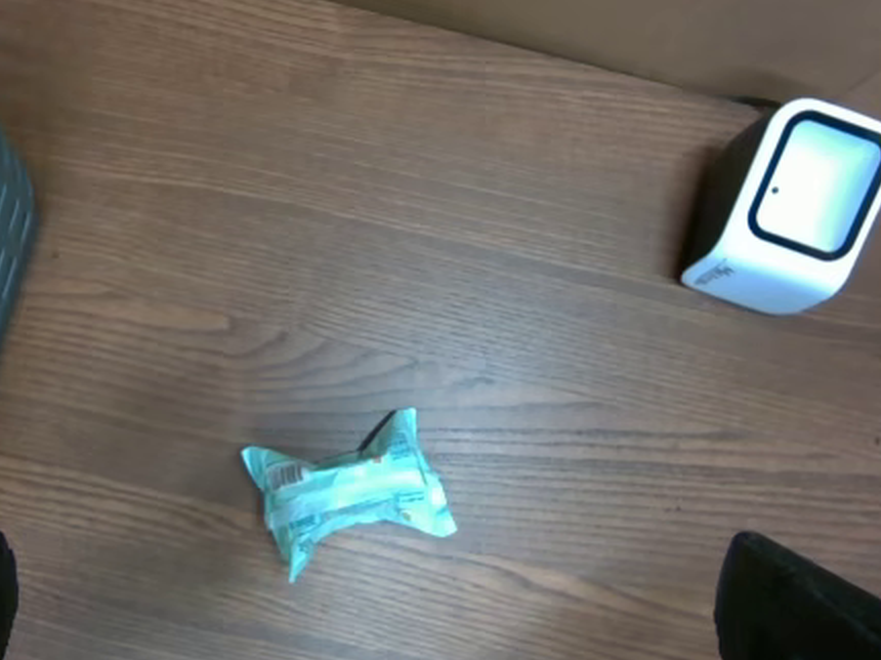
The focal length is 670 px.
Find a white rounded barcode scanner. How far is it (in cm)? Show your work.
Location: (798, 181)
Edges: (750, 308), (828, 103)
Apparent size = sqrt((828 - 750)^2 + (308 - 103)^2) = 219 px
Real size ≈ 14.0 cm
Distance from the camera = focal length * real size / apparent size = 670 * 14.0 / 219 = 42.8 cm
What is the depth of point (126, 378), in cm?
45.0
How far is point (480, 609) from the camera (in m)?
0.444
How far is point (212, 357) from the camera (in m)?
0.456
